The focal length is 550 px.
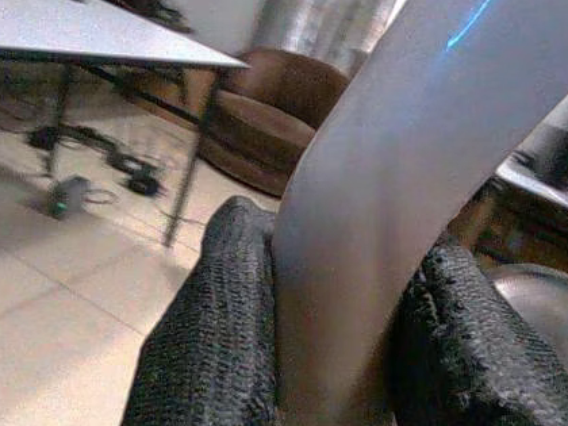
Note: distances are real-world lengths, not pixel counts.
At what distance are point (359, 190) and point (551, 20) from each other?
0.096 ft

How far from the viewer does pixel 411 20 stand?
6.7 centimetres

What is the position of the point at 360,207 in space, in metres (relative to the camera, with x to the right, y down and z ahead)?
(0.009, -0.001, 0.068)

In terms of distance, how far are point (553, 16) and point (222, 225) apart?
51 mm

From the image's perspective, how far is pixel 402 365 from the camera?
0.074 m

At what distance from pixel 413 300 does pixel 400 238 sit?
0.038 ft

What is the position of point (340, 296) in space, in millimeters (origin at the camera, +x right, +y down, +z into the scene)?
(7, 11, 71)

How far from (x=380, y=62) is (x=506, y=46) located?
0.015 m

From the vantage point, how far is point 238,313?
63 millimetres

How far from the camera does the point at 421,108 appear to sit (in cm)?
6.5

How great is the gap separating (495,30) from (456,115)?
1.1 cm

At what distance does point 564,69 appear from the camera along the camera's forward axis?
0.065 meters

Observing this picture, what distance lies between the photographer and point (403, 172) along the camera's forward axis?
66 millimetres

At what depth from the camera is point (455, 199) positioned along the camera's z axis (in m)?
0.068

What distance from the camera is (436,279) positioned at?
74mm

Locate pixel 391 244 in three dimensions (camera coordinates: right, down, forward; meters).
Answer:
(0.013, 0.004, 0.068)

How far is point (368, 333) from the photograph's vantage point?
0.237ft
